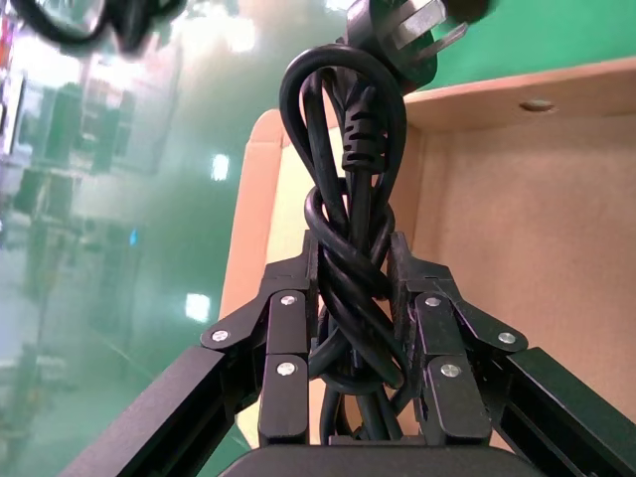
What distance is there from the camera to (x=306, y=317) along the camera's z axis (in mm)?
111

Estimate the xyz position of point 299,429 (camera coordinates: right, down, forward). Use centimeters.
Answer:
(-0.3, 3.6, 8.0)

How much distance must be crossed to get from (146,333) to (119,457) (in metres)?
0.55

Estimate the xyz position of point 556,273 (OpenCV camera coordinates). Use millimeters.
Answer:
(138, 20, 245)

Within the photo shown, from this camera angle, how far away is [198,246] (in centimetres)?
51.3

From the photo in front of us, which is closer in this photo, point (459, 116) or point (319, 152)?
point (319, 152)

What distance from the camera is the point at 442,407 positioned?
0.08m

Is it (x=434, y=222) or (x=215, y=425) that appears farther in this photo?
(x=434, y=222)

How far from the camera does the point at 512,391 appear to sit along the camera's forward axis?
100mm

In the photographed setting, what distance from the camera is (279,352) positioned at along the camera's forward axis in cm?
9.9

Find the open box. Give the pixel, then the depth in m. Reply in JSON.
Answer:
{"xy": [583, 230], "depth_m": 0.237}

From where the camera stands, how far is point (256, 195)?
43.0 centimetres

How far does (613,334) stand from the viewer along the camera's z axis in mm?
223

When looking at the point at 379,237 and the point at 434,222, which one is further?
the point at 434,222

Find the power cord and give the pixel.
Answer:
[345, 150]

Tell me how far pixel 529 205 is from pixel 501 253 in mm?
34

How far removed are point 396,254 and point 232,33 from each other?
17.73 inches

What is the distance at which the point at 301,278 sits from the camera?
0.426ft

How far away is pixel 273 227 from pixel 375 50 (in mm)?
293
